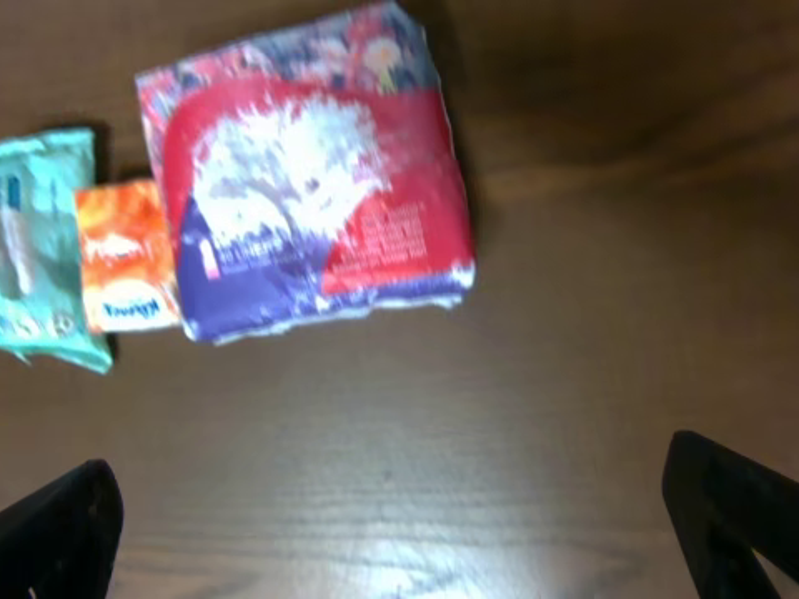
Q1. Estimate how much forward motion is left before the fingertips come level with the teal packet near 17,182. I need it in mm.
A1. 193 mm

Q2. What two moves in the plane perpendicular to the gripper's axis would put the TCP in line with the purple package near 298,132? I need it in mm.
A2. left 33 mm, up 41 mm

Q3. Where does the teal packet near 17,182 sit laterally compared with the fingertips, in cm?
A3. left 18 cm

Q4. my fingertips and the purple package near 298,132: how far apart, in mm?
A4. 165 mm

